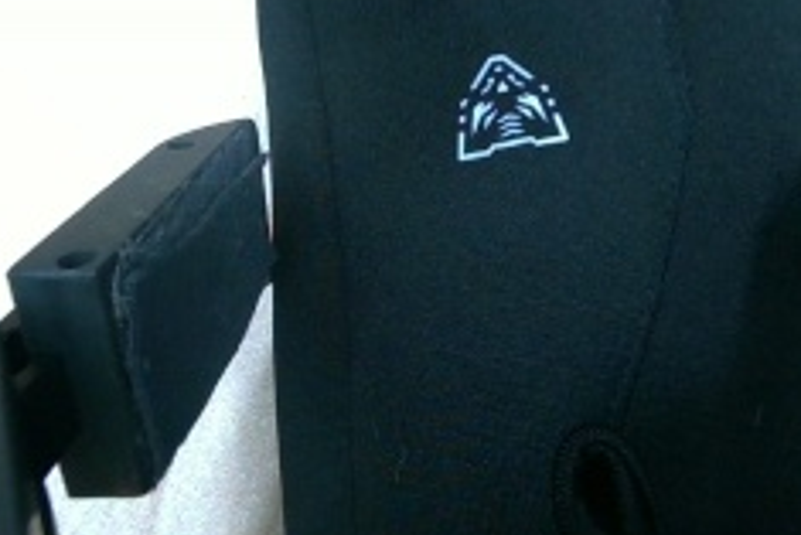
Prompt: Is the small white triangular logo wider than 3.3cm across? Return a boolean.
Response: false

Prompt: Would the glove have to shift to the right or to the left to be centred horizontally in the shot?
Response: left

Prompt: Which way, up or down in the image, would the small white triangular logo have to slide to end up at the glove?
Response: down

